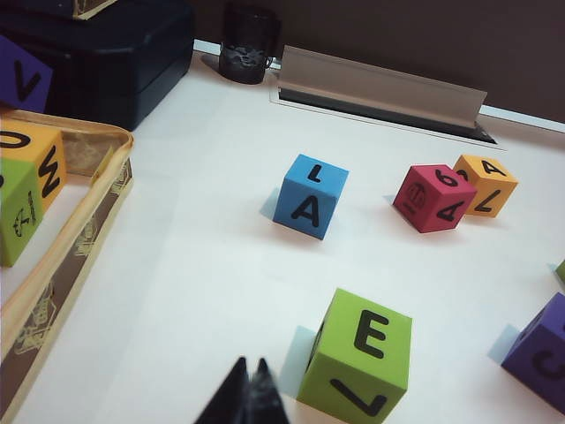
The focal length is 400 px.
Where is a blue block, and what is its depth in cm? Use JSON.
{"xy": [310, 196], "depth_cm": 34.6}
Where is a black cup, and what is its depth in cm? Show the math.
Position in the image: (249, 42)
Endpoints: (222, 41), (276, 47)
Size in pixels = √((276 - 222)² + (47 - 41)²) = 54 px
Real size ≈ 8.5 cm
Distance from the camera = focal length · real size / size in pixels = 400 · 8.5 / 54 = 63.0 cm
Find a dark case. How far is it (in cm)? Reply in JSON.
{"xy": [106, 53], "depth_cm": 37.3}
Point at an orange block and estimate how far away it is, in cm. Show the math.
Position in the image: (485, 185)
Endpoints: (480, 216), (488, 157)
Size in pixels = √((488 - 480)² + (216 - 157)²) = 60 px
Real size ≈ 7.1 cm
Distance from the camera = focal length · real size / size in pixels = 400 · 7.1 / 60 = 47.3 cm
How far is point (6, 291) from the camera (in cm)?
25.3
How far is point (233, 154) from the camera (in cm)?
45.6
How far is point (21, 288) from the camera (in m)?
0.202
